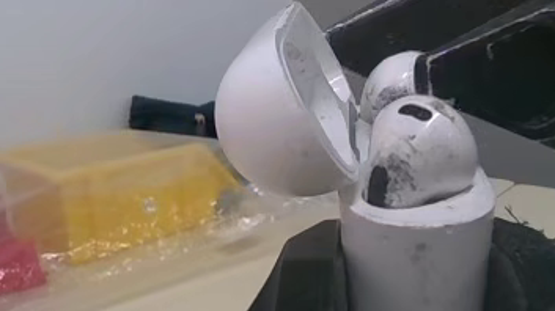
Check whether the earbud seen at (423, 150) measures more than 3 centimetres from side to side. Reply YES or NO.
NO.
